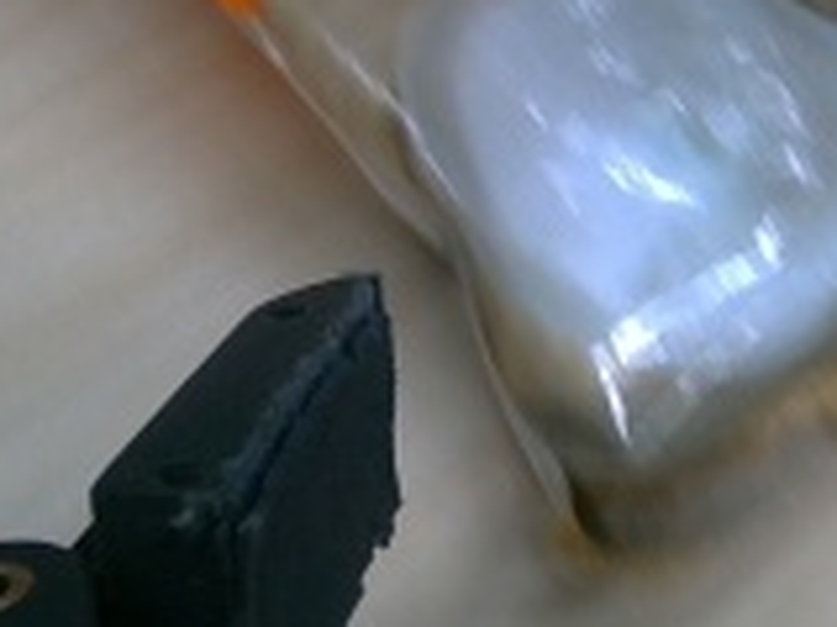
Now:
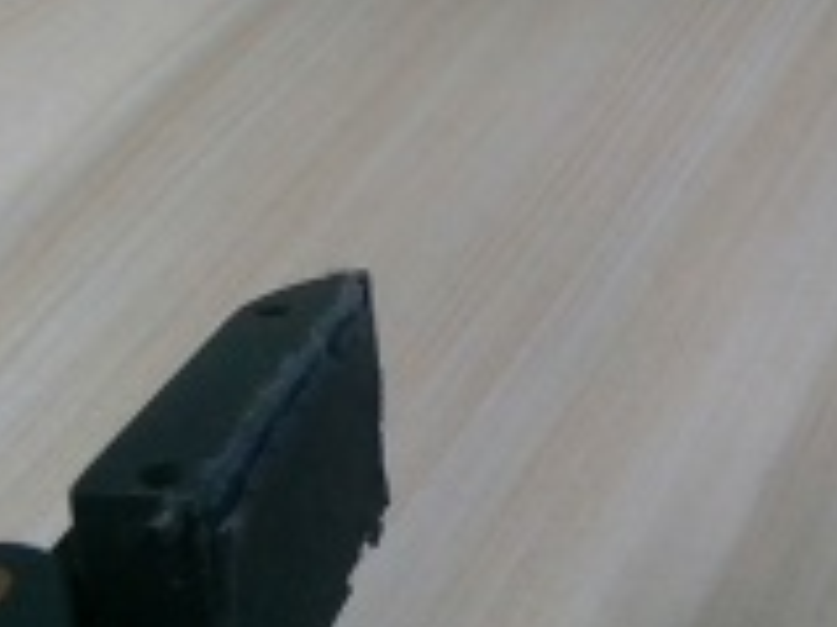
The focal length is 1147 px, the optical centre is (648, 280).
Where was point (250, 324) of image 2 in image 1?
on the gripper
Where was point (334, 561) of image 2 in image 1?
on the gripper
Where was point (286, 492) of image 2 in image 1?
on the gripper
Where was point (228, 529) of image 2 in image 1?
on the gripper
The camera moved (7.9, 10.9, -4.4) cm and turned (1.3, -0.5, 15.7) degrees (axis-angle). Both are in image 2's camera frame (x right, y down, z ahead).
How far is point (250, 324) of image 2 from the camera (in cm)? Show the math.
Match in image 1: it moves with the camera, so can't triangulate
Depth by eye ≈ 9.0 cm
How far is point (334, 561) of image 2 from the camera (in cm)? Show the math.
Match in image 1: it moves with the camera, so can't triangulate
Depth by eye ≈ 8.7 cm
